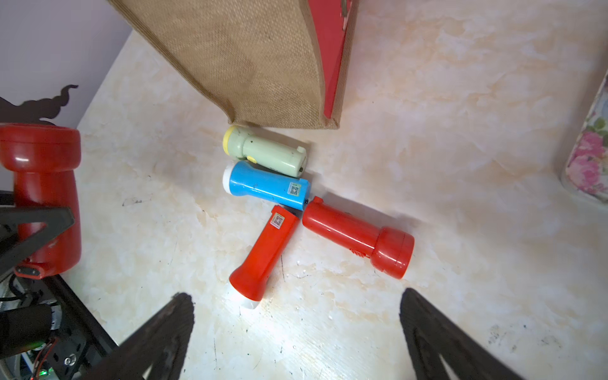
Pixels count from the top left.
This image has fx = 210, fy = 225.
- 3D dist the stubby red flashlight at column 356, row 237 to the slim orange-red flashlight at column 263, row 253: 11.4 centimetres
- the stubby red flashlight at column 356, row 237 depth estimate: 23.6 centimetres
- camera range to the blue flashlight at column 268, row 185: 28.4 centimetres
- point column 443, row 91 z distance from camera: 27.9 centimetres
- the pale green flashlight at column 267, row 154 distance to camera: 29.5 centimetres
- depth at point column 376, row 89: 30.6 centimetres
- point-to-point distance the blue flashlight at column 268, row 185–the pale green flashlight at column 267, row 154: 4.1 centimetres
